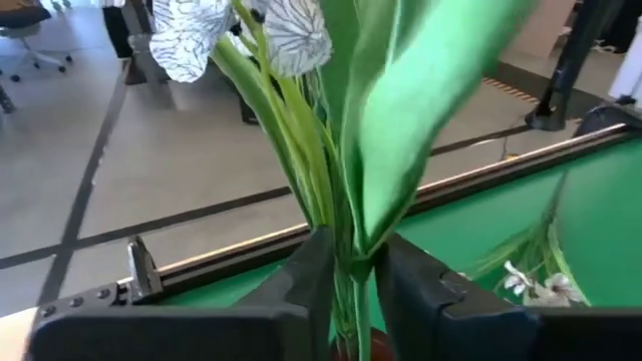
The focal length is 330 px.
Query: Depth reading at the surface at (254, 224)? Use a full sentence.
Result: The surface at (254, 224) appears at a camera distance of 1.56 m.
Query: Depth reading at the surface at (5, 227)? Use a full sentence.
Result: The surface at (5, 227) appears at a camera distance of 1.57 m.
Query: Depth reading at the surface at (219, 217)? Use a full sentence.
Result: The surface at (219, 217) appears at a camera distance of 1.60 m.
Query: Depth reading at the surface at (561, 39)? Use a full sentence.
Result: The surface at (561, 39) appears at a camera distance of 3.40 m.
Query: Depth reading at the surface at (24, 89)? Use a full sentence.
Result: The surface at (24, 89) appears at a camera distance of 2.92 m.
